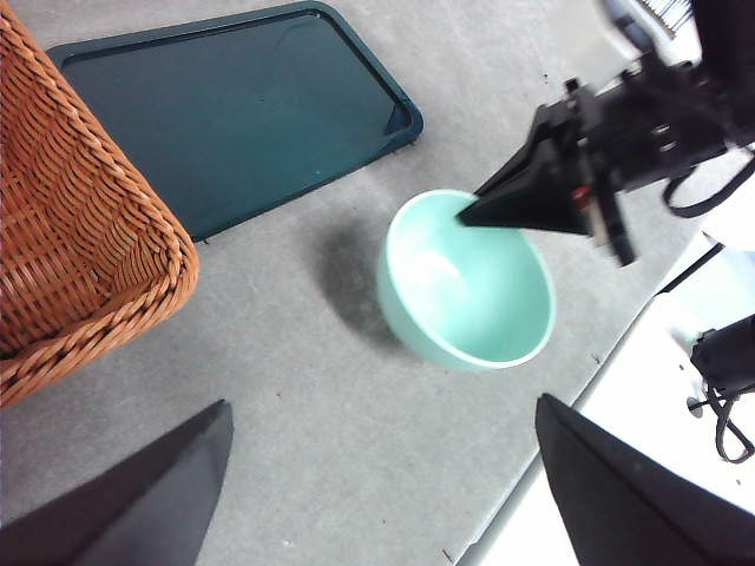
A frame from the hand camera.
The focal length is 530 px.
How far forward must the end effector still travel before its fingertips come level with the tray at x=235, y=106, in cm? Round it. Use a full sentence.
The approach-axis offset between the TCP and the tray is 32 cm.
Looking through the gripper camera, what's the vertical distance between the gripper's aim line and the tray, in cm? Round it. Use a full sentence.
Looking through the wrist camera, the vertical separation between the gripper's forward line and the tray is 5 cm up.
My fingers vs the tray: how far apart, left to right, in cm? Round it. Use a full sentence.
The side-to-side move that centers the gripper on the tray is 11 cm left.
Hey, is the bowl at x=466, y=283 within 51 cm of your fingertips right now?
yes
Fingertips: closer than 20 cm to the basket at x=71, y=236?
no
